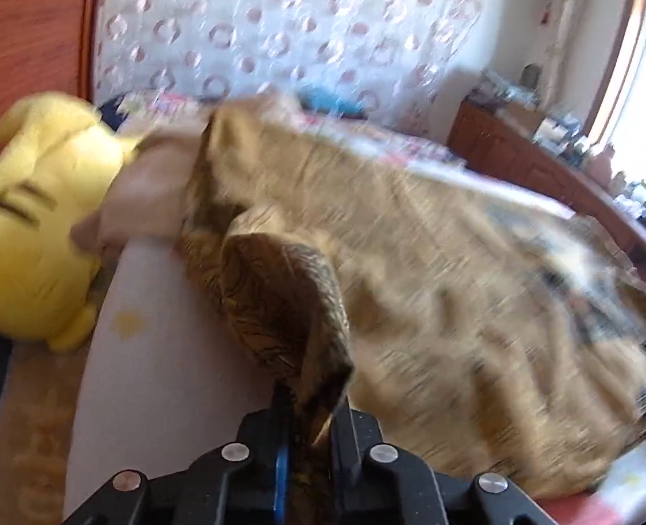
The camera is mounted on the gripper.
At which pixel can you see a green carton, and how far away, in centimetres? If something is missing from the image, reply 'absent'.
absent

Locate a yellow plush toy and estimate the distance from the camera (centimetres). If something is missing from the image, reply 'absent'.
[27, 223], 28.2 cm

